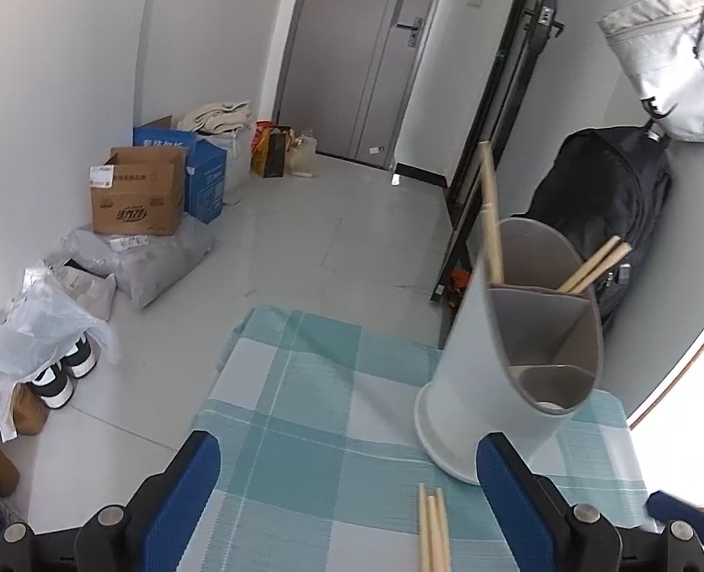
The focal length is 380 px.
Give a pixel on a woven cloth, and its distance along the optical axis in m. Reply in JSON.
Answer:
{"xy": [286, 474], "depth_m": 0.228}

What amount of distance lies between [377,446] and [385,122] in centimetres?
236.7

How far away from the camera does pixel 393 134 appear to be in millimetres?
2329

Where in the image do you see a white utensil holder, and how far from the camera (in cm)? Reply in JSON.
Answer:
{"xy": [475, 376], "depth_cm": 21.7}

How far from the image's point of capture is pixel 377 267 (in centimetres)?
134.6

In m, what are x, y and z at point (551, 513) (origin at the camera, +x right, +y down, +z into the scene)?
(0.046, 0.049, 0.064)

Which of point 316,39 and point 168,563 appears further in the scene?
point 316,39

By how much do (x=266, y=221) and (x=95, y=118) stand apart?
78.0 cm

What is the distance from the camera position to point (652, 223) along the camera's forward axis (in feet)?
1.340

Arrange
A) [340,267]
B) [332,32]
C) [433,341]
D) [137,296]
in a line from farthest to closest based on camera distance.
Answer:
[332,32] → [340,267] → [433,341] → [137,296]

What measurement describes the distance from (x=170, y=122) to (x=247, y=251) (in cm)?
64.3

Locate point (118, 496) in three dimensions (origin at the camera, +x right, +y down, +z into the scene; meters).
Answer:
(-0.423, 0.359, 0.498)

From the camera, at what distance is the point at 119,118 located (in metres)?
0.931

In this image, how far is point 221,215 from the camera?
1407 mm

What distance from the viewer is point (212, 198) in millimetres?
1277

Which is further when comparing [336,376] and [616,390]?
[616,390]

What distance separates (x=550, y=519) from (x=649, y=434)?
1.797 ft

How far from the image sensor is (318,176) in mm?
2017

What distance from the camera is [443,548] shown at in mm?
200
